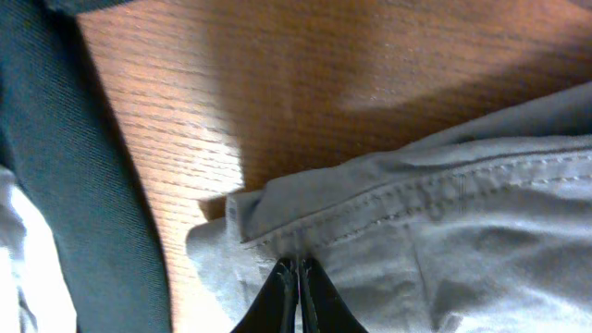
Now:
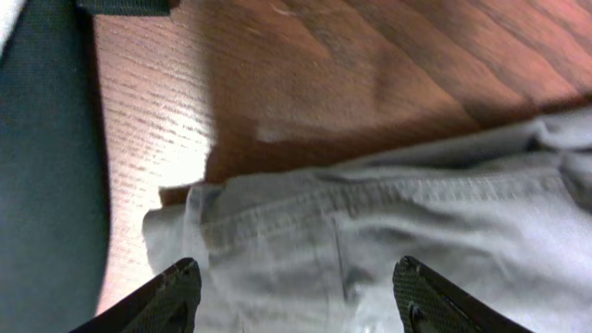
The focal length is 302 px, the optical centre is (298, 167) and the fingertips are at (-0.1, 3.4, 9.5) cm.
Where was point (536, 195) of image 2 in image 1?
out of view
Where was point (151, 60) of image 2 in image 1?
[152, 57]
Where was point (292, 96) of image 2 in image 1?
[333, 65]
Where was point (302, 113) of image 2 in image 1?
[350, 85]
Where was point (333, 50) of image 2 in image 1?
out of view
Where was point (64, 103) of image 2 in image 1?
[71, 127]
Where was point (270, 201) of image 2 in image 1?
[320, 207]
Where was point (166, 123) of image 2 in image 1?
[188, 128]
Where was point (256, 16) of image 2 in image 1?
out of view
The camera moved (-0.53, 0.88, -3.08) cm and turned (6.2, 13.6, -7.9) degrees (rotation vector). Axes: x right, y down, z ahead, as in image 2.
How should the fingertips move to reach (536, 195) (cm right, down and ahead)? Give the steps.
In image 1: out of view, so can't triangulate
Depth by eye: about 13.5 cm
Right of the camera: about 10.8 cm
Down from the camera: about 1.3 cm
From the fingertips = (right, down, depth) - fingertips = (10.8, 1.3, 13.5) - (-0.1, 3.4, 9.5) = (10.9, -2.1, 4.0) cm
Between the fingers? no
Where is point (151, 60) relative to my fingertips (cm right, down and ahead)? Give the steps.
In image 1: (152, 57)
Lens distortion: small
With the camera's turn undone = (152, 57) rotated by (-6.2, -13.6, 7.9) degrees = (76, 53)
Parallax in x = 76 - 151 = -75 px
Pixels from centre = 76 - 298 = -222 px
Depth = (focal length * move right - pixels from centre * move ahead) / parallax = (302 * (-0.53) - (-222) * (-3.08)) / (-75) = (-160.06 - 683.76) / (-75) = -843.82 / (-75) = 11.3 cm
Right of the camera = (x - centre x) * depth / focal length = (151 - 298) * 11.3 / 302 = -5.5 cm
Down from the camera = (y - centre y) * depth / focal length = (60 - 167) * 11.3 / 302 = -4.0 cm
From the fingertips = (right, down, depth) - fingertips = (-5.5, -4.0, 11.3) - (-0.1, 3.4, 9.5) = (-5.4, -7.4, 1.8) cm
Between the fingers? no
